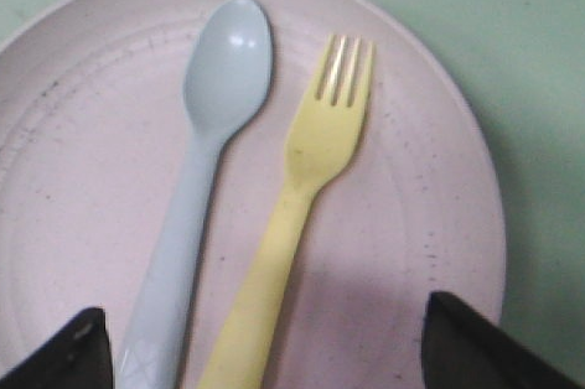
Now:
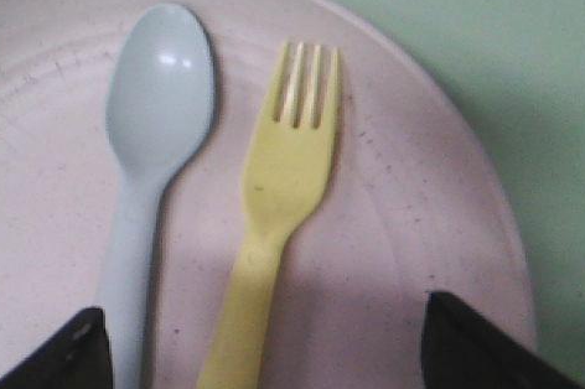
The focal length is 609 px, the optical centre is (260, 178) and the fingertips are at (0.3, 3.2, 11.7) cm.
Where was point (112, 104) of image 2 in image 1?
[189, 76]
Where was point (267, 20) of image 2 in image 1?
[319, 16]
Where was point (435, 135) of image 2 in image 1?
[445, 118]
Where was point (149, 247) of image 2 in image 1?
[207, 191]
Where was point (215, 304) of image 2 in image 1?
[252, 241]
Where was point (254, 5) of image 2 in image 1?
[310, 3]
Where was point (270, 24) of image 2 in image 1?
[322, 19]
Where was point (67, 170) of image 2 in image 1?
[150, 125]
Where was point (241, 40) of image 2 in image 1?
[296, 31]
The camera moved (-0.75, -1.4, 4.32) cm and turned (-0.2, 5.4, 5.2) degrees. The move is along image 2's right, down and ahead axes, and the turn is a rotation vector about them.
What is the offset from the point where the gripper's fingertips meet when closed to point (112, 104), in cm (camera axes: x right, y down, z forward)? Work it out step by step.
Match in image 1: (189, 76)
Lens distortion: small, but the point shifts too little to triangulate reliably
Estimated depth ≈ 18.3 cm
Right of the camera = (x - centre x) * depth / focal length = (112 - 260) * 18.3 / 609 = -4.4 cm
Down from the camera = (y - centre y) * depth / focal length = (104 - 178) * 18.3 / 609 = -2.2 cm
From the fingertips = (right, down, depth) - fingertips = (-4.4, -2.2, 18.3) - (0.3, 3.2, 11.7) = (-4.7, -5.4, 6.6) cm
Between the fingers? no
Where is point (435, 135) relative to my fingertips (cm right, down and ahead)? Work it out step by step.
Match in image 1: (445, 118)
Lens distortion: small
Corrected for the turn = (445, 118) rotated by (0.2, -5.4, -5.2) degrees = (378, 104)
Parallax in x = 378 - 435 = -57 px
Pixels from centre = 378 - 260 = 118 px
Depth = (focal length * move right - pixels from centre * move ahead) / parallax = (609 * (-0.75) - 118 * 4.32) / (-57) = (-456.75 - 509.76) / (-57) = -966.51 / (-57) = 17.0 cm
Right of the camera = (x - centre x) * depth / focal length = (435 - 260) * 17.0 / 609 = 4.9 cm
Down from the camera = (y - centre y) * depth / focal length = (135 - 178) * 17.0 / 609 = -1.2 cm
From the fingertips = (right, down, depth) - fingertips = (4.9, -1.2, 17.0) - (0.3, 3.2, 11.7) = (4.6, -4.4, 5.3) cm
Between the fingers? no
